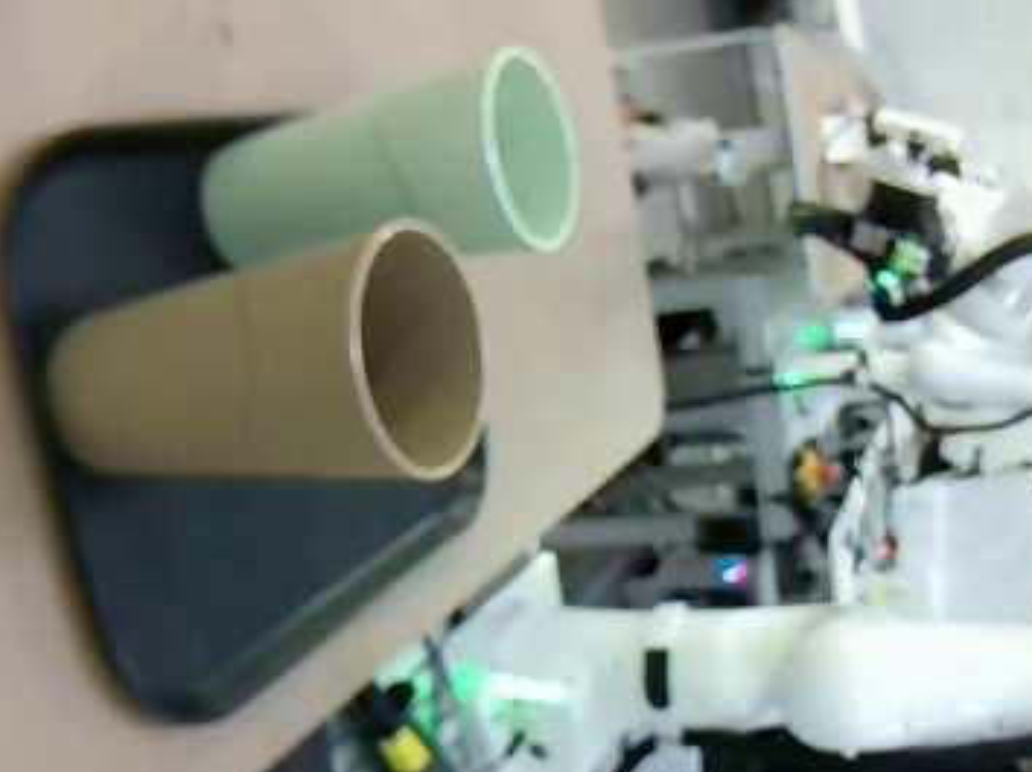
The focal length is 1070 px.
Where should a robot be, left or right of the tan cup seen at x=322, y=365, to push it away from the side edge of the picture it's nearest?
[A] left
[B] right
A
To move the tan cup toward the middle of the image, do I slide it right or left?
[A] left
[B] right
B
